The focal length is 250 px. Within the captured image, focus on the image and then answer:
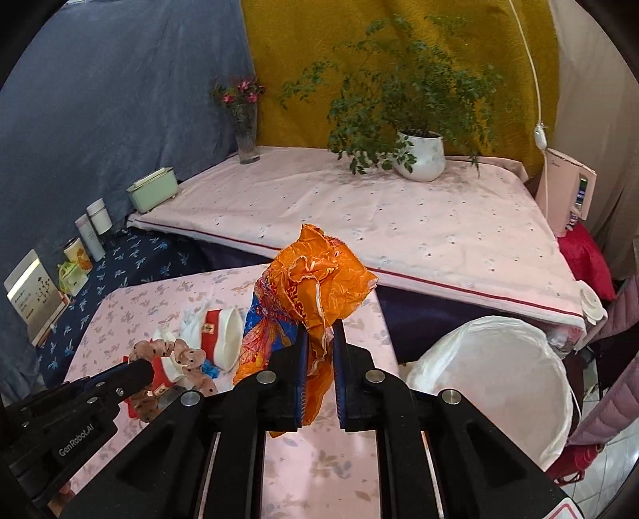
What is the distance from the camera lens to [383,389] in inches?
2.79

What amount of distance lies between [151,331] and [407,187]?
69.0 cm

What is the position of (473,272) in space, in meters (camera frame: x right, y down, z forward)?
(0.248, 0.006, 0.350)

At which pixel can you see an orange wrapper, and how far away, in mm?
(315, 279), 126 mm

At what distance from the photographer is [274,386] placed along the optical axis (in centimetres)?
7.4

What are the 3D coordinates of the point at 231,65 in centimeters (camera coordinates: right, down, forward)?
(-39.7, -89.5, 76.3)

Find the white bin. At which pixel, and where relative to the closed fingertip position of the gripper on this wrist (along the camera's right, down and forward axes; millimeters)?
(491, 383), offset (305, 170, 203)

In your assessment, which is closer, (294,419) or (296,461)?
(294,419)

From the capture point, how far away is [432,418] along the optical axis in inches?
2.52

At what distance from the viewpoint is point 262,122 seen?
1.019m

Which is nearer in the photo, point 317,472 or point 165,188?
point 317,472

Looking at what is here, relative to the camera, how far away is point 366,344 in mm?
319

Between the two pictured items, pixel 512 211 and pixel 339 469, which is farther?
pixel 512 211

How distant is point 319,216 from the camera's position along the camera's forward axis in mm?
531

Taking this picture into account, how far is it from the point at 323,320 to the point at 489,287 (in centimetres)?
33.3

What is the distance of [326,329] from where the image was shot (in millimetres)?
116

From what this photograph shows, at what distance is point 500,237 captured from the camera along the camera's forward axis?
16.39 inches

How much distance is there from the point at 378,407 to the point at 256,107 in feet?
3.921

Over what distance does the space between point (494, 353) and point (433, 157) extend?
1.705ft
